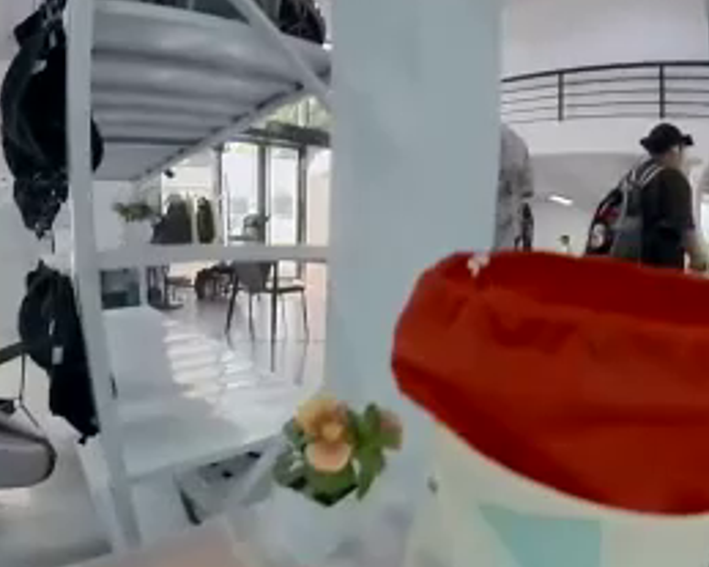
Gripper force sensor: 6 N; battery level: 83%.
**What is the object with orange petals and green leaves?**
It is a small flowering plant.

**In terms of depth, which comes first from the camera: the spot at 127,168 or the red-lined container at 611,384?**
Looks like the red-lined container at 611,384.

**Are the camera and the spot at 491,212 less than 130 cm apart? (Y/N)**
Y.

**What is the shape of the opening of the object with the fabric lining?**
Rounded, roughly oval

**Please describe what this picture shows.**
The picture shows a bright indoor space with a white shelving unit, a small flowering plant, a large pale container with a red fabric lining, and a person wearing a backpack in the background.

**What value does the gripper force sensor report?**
6 N

**Where along the depth axis is the spot at 332,428, counting from the camera?**
Close to 31.3 cm.

